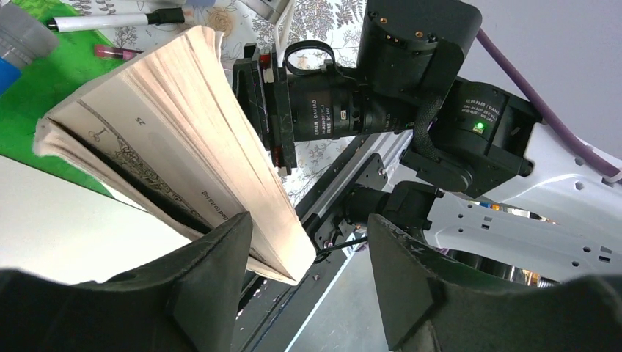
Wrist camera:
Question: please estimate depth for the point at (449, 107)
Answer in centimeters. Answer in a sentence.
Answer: The point at (449, 107) has a depth from the camera of 23.0 centimeters.

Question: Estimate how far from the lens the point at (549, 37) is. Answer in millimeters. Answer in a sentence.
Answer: The point at (549, 37) lies at roughly 470 millimeters from the camera.

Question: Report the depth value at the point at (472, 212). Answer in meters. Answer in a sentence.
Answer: Seen from the camera, the point at (472, 212) lies at a depth of 0.388 meters.

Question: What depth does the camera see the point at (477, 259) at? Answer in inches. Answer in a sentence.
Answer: The point at (477, 259) appears at a camera distance of 15.4 inches.

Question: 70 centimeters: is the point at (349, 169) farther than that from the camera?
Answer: no

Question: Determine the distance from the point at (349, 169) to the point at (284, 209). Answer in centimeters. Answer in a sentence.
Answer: The point at (349, 169) and the point at (284, 209) sit about 36.2 centimeters from each other.

